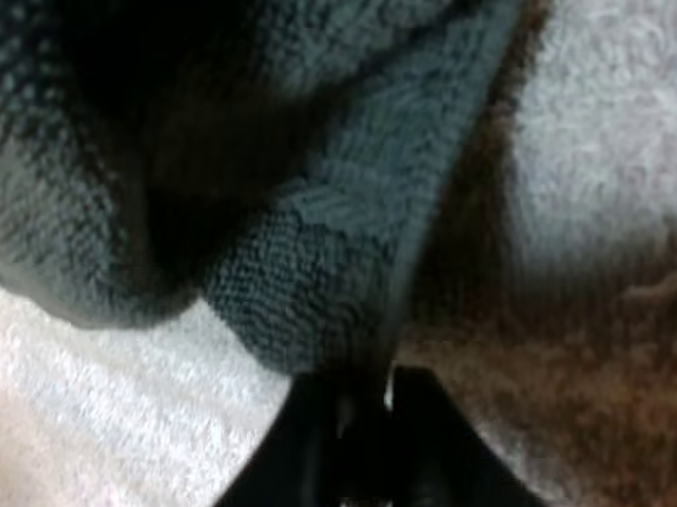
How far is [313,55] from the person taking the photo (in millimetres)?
112

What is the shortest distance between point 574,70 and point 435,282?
0.045 m

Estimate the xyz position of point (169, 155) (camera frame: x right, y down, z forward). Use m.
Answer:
(-0.030, -0.017, 0.131)

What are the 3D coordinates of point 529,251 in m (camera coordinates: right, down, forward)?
(0.031, 0.000, 0.119)

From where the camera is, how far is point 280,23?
11.2 cm

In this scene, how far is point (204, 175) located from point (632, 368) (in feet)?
0.254

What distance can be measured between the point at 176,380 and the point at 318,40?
13.3 cm

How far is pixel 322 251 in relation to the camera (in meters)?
0.127

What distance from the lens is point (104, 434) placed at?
0.859ft

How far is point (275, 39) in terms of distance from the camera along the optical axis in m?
0.113

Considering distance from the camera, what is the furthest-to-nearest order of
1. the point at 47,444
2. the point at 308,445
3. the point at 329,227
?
the point at 47,444
the point at 329,227
the point at 308,445

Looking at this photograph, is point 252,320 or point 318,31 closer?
point 318,31

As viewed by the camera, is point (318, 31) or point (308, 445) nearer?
point (308, 445)

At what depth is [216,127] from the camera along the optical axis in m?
0.127

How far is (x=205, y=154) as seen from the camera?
0.130 meters

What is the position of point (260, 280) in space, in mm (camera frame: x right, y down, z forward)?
(-14, 5, 133)

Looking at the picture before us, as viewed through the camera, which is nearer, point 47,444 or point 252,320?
point 252,320

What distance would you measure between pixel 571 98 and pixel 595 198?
1.5cm

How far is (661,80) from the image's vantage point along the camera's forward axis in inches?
3.92

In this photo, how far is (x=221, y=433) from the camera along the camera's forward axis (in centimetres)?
20.4

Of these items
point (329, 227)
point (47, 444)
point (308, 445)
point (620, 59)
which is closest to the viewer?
point (308, 445)

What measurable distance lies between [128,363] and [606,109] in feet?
0.571

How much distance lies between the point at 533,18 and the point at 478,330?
0.053m
